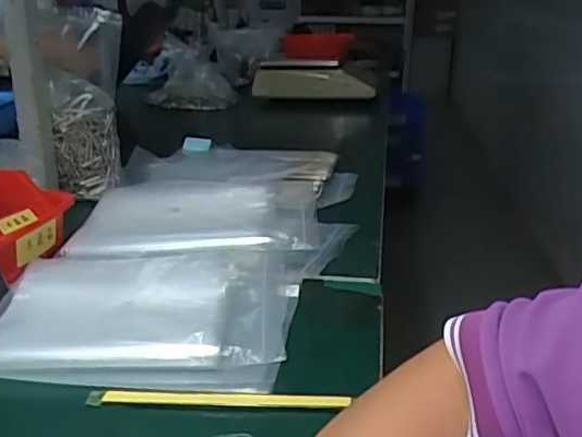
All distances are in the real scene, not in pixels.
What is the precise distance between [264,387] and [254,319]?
2.94 inches

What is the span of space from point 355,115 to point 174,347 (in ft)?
3.829

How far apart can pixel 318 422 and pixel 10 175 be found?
434mm

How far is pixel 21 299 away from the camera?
519mm

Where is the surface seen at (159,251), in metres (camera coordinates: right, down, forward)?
(-0.130, 0.033, 0.604)

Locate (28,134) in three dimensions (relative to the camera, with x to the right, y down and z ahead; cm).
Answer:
(-33.3, -10.6, 77.4)

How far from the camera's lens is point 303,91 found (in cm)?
155.3

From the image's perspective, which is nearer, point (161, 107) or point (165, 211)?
point (165, 211)

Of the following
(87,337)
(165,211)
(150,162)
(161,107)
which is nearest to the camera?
(87,337)

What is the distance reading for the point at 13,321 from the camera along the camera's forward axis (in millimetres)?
493

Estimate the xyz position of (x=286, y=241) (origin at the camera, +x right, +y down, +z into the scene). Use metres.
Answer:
(-0.004, 0.024, 0.625)

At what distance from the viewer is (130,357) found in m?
0.463

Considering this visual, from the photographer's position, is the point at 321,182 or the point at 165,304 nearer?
the point at 165,304

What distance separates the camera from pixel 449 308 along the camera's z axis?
2.418m

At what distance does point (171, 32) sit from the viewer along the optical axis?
211.0cm

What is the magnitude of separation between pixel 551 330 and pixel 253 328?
261 mm

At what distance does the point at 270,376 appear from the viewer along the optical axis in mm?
450

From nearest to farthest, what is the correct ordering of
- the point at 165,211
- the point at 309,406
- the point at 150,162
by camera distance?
the point at 309,406 → the point at 165,211 → the point at 150,162

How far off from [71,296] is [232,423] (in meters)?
0.192

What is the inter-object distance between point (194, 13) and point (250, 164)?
5.096 ft

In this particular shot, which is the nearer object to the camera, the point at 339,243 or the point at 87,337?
the point at 87,337

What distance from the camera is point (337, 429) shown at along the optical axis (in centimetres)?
31.9

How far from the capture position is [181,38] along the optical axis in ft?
7.132
